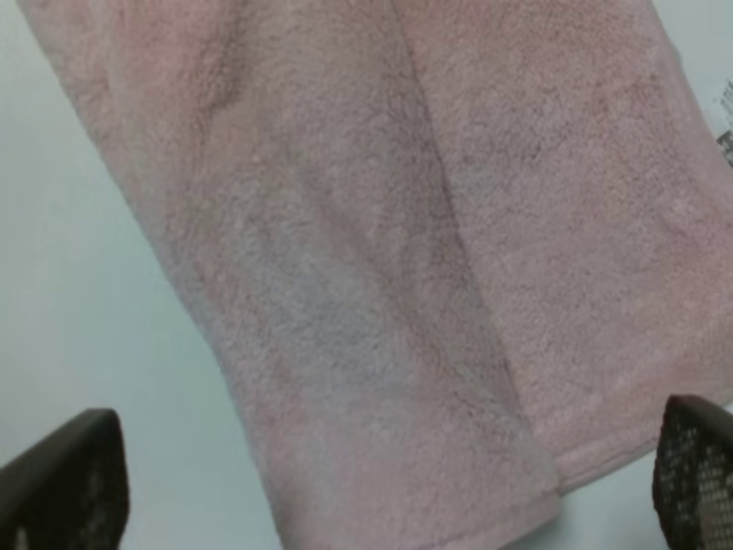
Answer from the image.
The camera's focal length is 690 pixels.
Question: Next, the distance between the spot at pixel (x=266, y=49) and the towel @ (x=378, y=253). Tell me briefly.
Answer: The distance is about 6.3 cm.

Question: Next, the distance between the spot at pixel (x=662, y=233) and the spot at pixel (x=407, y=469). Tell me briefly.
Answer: The distance is about 10.4 cm.

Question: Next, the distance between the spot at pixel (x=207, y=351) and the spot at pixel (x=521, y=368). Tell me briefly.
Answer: The distance is about 9.8 cm.

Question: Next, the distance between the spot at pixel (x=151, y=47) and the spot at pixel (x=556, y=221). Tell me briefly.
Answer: The distance is about 12.4 cm.

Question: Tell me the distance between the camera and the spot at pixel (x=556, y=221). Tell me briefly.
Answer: It's roughly 20.8 cm from the lens.

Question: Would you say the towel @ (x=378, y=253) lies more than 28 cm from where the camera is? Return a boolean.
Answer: False

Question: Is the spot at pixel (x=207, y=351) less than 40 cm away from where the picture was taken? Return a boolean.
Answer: True

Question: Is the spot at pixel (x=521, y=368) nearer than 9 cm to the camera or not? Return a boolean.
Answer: False

